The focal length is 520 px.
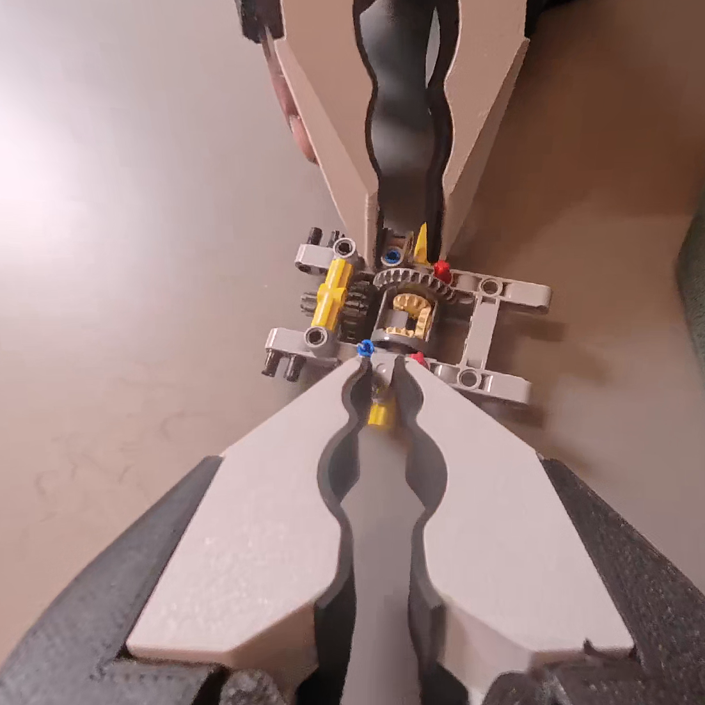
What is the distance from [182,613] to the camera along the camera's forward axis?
0.066 m

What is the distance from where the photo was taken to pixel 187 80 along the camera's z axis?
23.0 cm

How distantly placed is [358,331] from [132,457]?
85 mm

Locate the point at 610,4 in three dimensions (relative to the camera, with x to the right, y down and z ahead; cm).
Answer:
(11.6, -15.2, 24.2)

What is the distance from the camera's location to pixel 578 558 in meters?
0.071

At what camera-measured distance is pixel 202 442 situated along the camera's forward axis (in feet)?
0.568

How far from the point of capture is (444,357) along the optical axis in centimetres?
18.2

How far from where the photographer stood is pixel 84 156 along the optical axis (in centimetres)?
21.7

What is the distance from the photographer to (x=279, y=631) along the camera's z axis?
0.063 m

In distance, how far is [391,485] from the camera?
166 millimetres

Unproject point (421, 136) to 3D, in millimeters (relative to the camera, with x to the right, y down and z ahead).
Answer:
(29, -84, 218)

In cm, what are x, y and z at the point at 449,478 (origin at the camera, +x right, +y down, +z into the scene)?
(1.7, 2.3, 8.8)

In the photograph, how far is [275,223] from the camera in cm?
20.4
